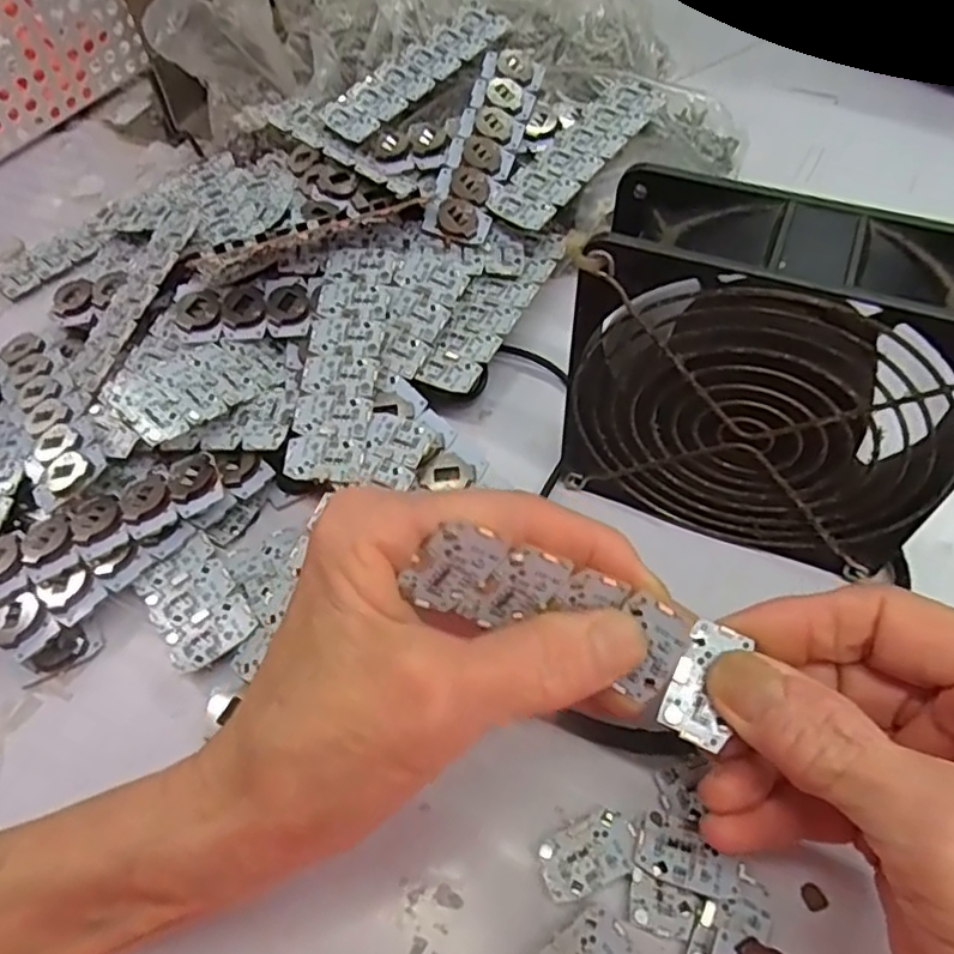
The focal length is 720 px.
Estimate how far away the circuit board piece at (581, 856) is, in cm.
20.8
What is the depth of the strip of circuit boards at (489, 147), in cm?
33.6
